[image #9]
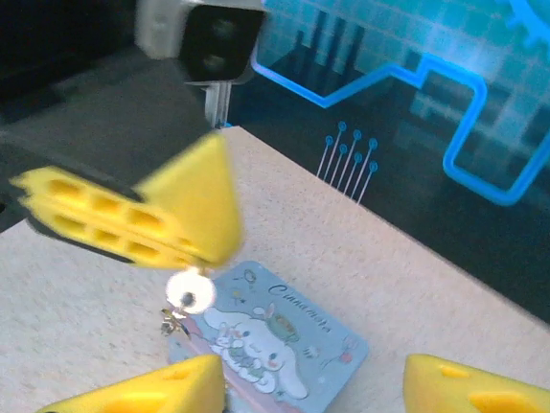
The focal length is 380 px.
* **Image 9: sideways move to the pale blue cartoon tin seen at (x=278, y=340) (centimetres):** left: 3.1
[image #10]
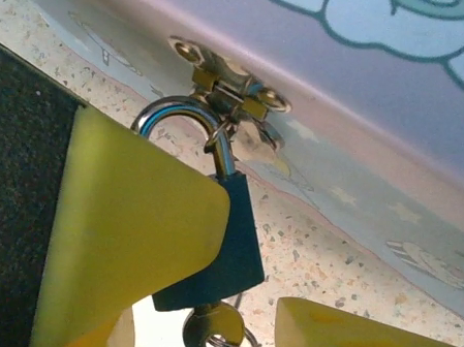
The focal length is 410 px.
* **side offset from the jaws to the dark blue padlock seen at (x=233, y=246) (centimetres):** right: 0.6
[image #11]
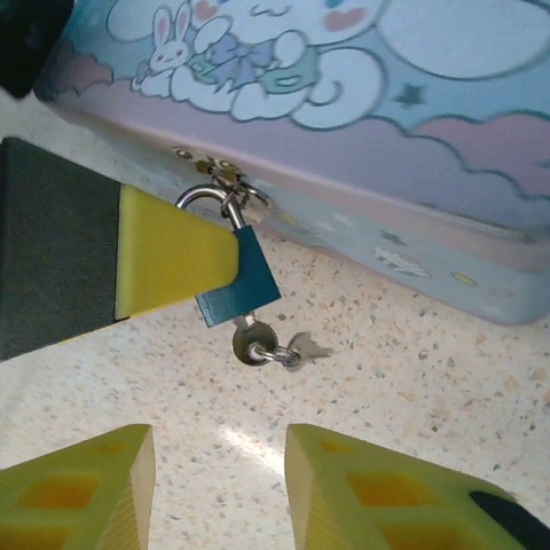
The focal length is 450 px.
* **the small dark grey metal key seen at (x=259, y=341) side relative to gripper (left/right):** right
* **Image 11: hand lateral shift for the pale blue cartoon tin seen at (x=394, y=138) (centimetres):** right: 3.5
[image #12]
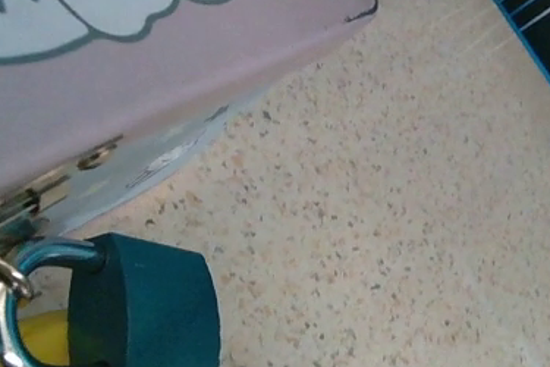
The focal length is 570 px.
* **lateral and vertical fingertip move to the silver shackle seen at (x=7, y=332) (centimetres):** left: 3.9 and up: 2.1
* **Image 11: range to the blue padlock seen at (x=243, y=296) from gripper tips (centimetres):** 4.9
